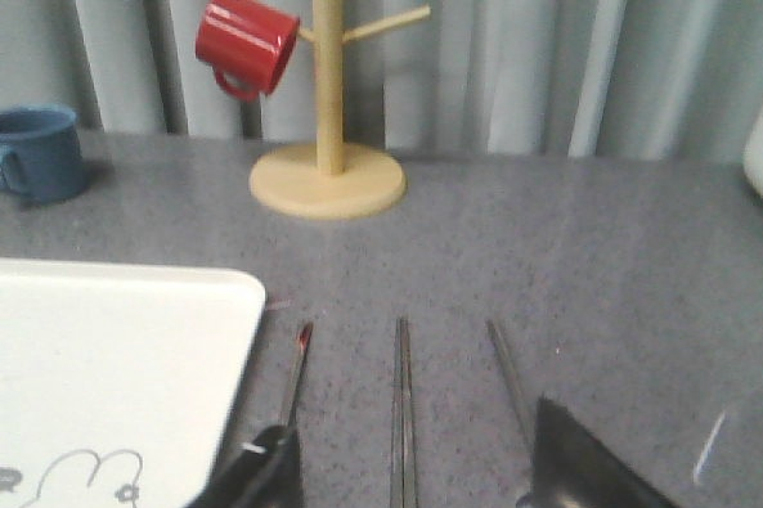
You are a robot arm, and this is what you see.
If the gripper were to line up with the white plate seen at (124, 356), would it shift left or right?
Left.
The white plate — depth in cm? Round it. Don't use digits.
Forty centimetres.
